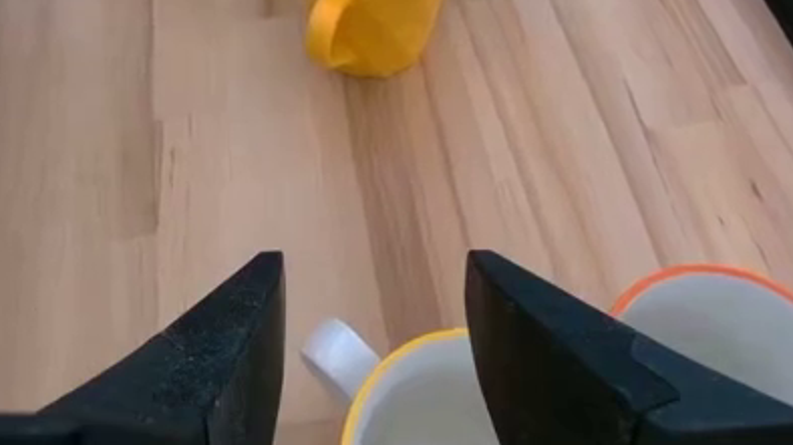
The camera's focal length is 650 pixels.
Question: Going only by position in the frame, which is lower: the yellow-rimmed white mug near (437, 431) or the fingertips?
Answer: The yellow-rimmed white mug near (437, 431) is lower in the frame.

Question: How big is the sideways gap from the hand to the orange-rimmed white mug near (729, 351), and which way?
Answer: Relative to the jaws, the side-to-side position of the orange-rimmed white mug near (729, 351) is 13.3 cm to the right.

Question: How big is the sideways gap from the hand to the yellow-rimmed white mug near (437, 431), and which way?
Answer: Relative to the jaws, the side-to-side position of the yellow-rimmed white mug near (437, 431) is 3.1 cm to the right.

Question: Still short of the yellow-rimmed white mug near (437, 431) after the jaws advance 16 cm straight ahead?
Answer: Nope.

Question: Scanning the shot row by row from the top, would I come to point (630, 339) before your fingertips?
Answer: Nope.

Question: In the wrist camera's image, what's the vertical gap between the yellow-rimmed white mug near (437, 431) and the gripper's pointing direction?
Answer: For the arm to point straight at the yellow-rimmed white mug near (437, 431), its up/down shift in the gripper's own frame is 12.5 cm down.

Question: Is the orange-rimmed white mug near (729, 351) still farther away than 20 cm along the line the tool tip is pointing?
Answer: Nope.

